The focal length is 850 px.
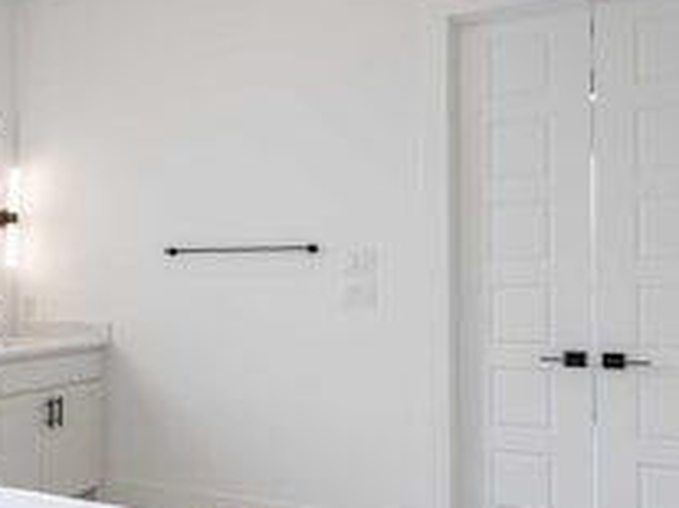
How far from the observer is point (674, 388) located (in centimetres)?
350

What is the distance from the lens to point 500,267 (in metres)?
3.66

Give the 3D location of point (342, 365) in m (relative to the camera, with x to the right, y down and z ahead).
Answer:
(-0.03, 0.48, 3.73)

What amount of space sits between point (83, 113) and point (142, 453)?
67.1 inches

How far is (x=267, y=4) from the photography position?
3848 millimetres

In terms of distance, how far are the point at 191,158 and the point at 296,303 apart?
2.72 feet

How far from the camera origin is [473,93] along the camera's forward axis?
3.70m

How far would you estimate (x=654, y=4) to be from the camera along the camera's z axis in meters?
3.56

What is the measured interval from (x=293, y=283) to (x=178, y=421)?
0.85 metres

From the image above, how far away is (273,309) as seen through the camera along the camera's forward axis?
3811 millimetres

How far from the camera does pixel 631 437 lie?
11.6ft

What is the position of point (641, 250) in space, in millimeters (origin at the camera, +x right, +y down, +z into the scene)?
(1007, -3, 3531)

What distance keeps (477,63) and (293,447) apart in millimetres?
1749

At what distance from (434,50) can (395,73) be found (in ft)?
0.56

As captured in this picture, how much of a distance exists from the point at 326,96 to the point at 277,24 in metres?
0.40

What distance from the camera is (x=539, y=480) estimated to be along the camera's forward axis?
3.62m

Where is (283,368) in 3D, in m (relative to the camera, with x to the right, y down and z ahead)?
(-0.28, 0.51, 3.80)

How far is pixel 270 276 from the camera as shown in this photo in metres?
3.82
